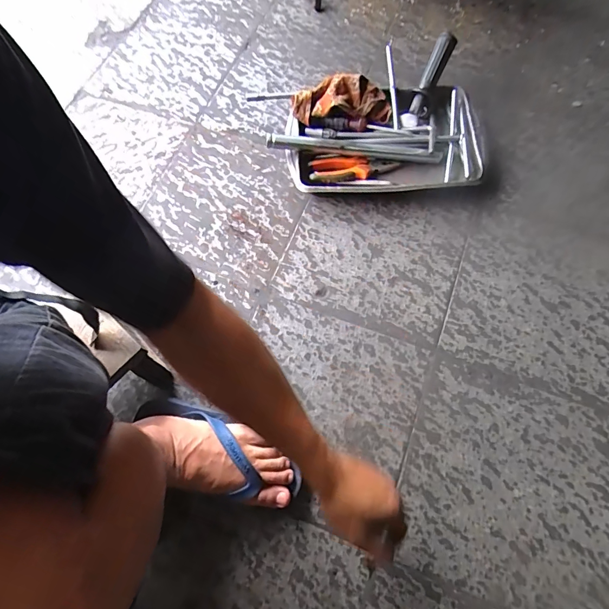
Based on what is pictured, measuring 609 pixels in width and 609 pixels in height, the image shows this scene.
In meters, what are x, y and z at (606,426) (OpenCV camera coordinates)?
(0.438, 0.177, 0.566)

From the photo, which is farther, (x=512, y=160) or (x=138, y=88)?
(x=138, y=88)

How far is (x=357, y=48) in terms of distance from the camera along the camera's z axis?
0.868m

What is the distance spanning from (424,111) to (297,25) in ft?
1.253

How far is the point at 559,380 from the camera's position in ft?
1.955

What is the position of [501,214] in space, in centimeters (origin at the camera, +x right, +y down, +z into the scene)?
(36.0, -16.4, 71.3)

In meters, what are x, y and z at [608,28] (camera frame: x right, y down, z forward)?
(0.626, -0.568, 0.803)

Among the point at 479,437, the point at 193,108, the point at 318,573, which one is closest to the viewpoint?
the point at 318,573

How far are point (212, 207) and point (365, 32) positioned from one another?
1.833ft

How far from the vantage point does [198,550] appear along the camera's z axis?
1.759 feet

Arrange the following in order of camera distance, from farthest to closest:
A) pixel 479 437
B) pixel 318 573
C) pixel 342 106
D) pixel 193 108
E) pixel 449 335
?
pixel 193 108 → pixel 342 106 → pixel 449 335 → pixel 479 437 → pixel 318 573

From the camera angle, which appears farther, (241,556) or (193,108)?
(193,108)

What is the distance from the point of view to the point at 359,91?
0.726m

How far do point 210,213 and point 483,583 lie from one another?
711mm

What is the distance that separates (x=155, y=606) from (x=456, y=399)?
50.3 centimetres

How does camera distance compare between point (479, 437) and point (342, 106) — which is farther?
point (342, 106)

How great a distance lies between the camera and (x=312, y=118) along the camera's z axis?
742 mm

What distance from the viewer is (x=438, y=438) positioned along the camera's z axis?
57.4 cm

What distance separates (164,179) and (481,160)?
60.1 centimetres

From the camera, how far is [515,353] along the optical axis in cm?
61.1

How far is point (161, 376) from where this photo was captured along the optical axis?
59.2cm

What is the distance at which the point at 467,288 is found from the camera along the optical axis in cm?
65.6

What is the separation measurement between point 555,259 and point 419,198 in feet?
0.826
